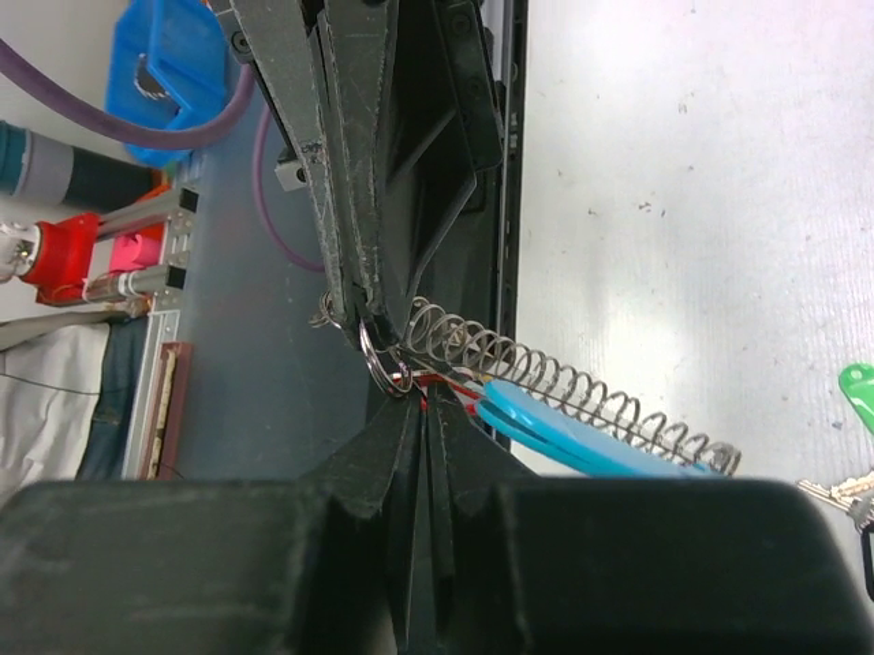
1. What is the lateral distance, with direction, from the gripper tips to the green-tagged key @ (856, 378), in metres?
right: 0.262 m
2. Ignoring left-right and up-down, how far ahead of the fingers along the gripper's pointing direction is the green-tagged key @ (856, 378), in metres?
approximately 0.104 m
